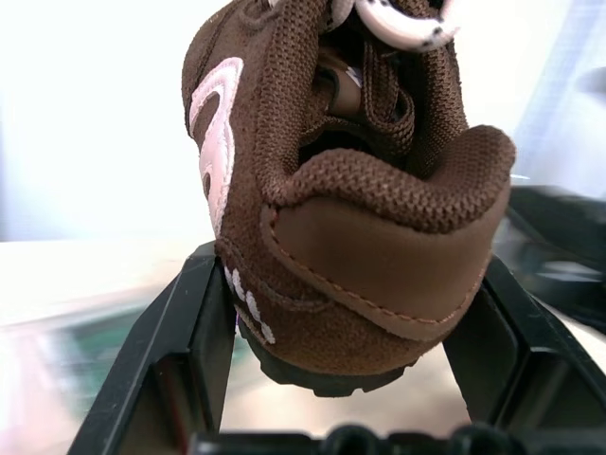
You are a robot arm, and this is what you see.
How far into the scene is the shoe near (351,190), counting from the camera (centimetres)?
Roughly 5.3 centimetres from the viewpoint.
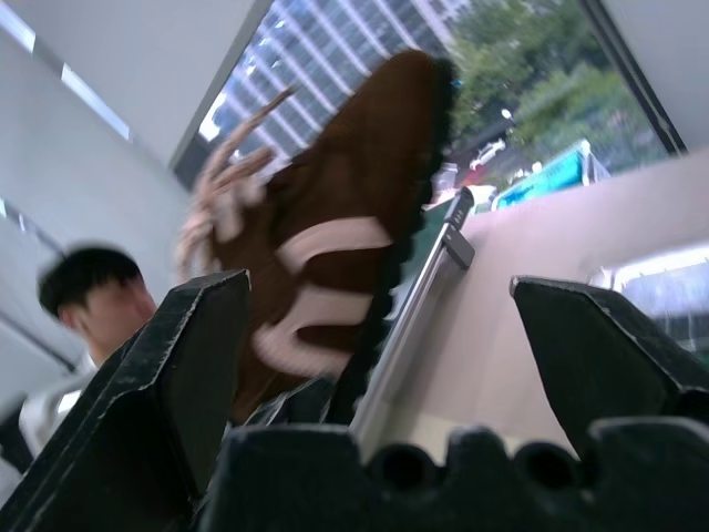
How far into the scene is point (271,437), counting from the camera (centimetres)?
Roughly 5.1 centimetres from the viewpoint.
